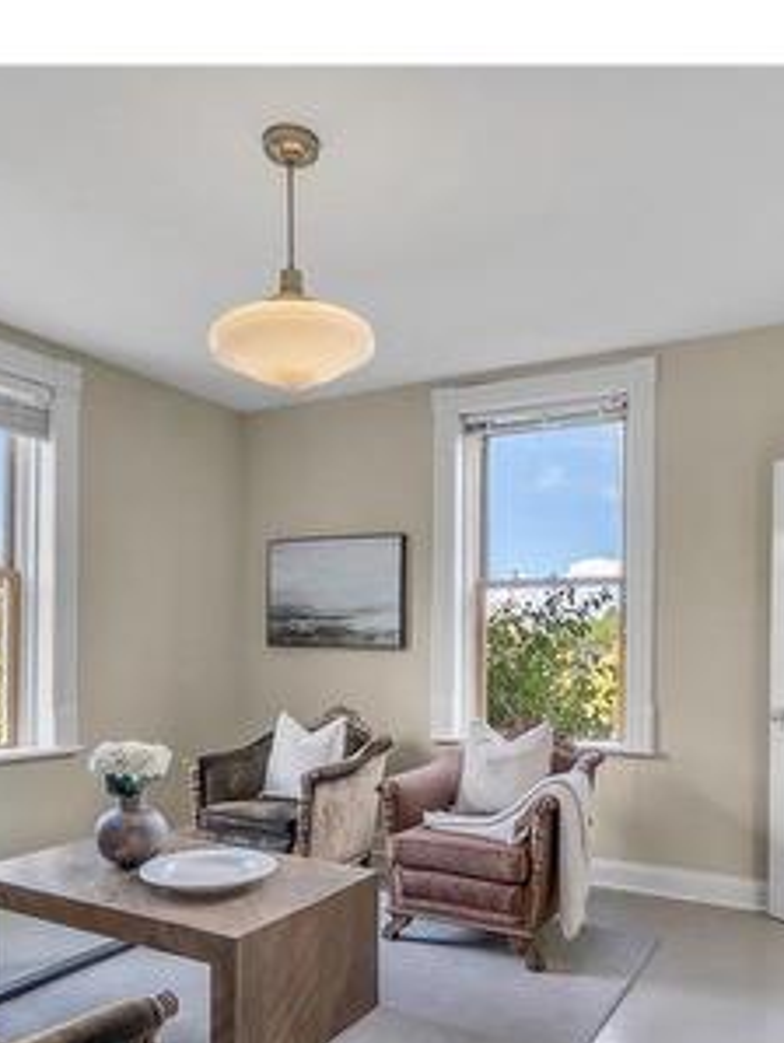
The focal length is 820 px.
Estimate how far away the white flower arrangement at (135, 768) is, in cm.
264.3
